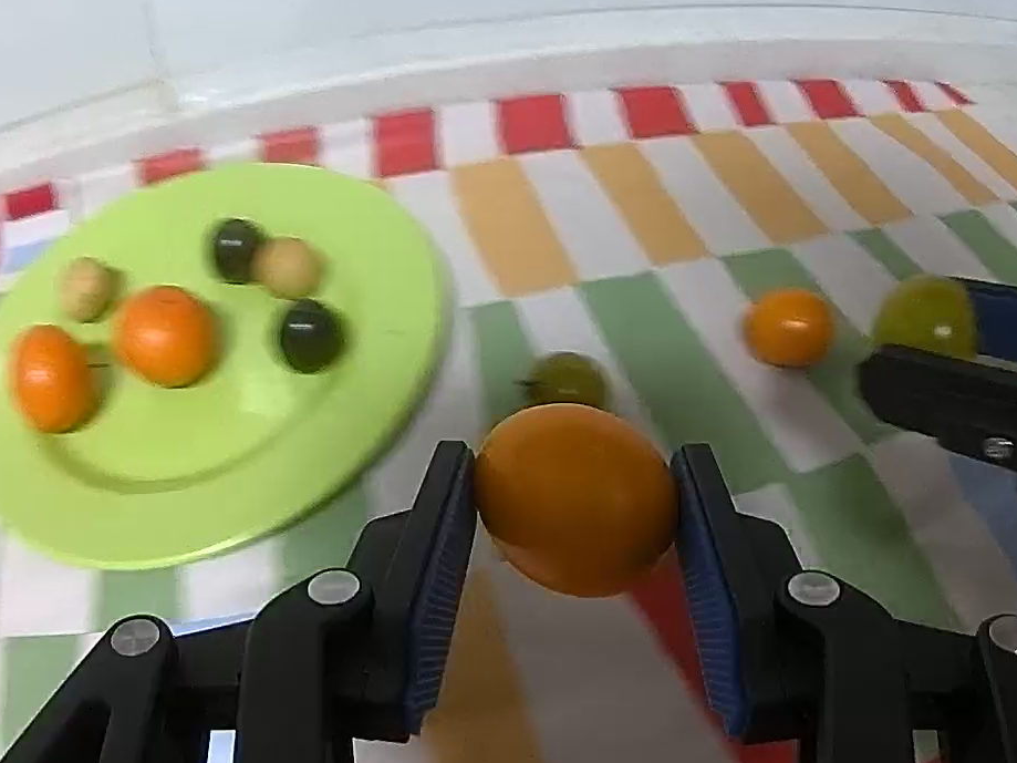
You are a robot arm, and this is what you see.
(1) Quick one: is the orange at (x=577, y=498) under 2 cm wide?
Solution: Nope
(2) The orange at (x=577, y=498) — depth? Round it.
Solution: 11 cm
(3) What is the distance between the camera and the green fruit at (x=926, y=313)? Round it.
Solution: 14 cm
